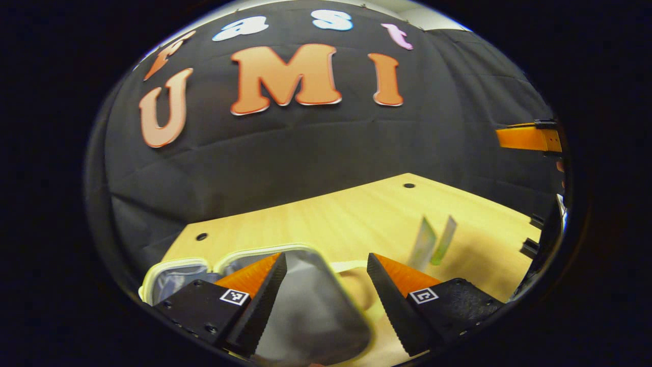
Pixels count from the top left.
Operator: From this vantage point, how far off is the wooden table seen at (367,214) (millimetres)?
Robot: 503
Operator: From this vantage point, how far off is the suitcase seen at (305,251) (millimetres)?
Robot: 299
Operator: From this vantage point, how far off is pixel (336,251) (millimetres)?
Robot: 353
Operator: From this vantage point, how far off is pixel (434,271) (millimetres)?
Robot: 231
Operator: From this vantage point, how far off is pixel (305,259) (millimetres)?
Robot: 303
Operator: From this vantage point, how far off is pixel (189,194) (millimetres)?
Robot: 509
